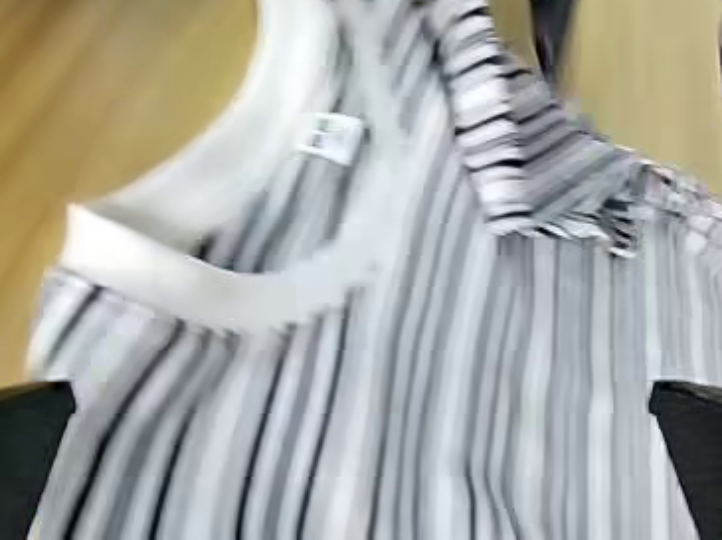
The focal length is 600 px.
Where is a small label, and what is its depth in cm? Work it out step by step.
Location: (333, 135)
Edge pixels: (307, 127), (359, 145)
Size in pixels = √((359 - 307)² + (145 - 127)²) = 55 px
Actual size ≈ 2.1 cm
Distance = focal length · actual size / size in pixels = 600 · 2.1 / 55 = 22.9 cm
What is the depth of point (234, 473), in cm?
16.1
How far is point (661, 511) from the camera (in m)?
0.24
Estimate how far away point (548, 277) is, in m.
0.26
